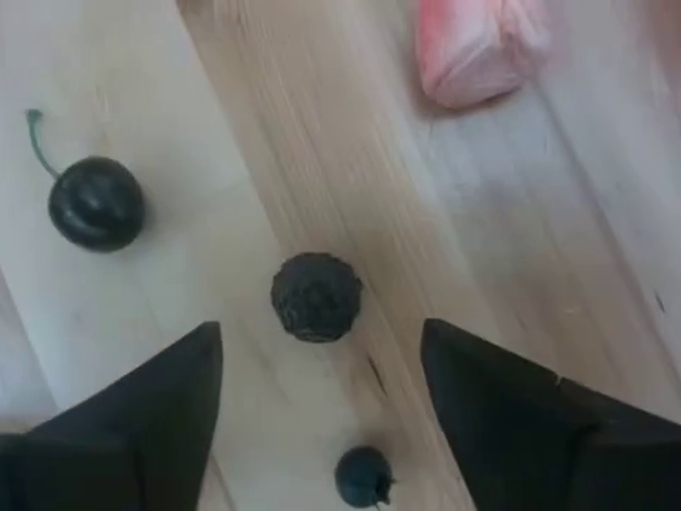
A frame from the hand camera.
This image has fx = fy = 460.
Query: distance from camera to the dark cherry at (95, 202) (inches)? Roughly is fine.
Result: 5in
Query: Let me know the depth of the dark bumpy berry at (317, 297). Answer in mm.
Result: 113mm
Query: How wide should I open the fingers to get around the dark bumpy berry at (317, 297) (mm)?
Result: 23mm
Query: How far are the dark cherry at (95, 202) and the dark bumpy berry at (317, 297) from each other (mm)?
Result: 62mm
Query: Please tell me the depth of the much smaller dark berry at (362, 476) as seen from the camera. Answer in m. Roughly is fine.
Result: 0.12m
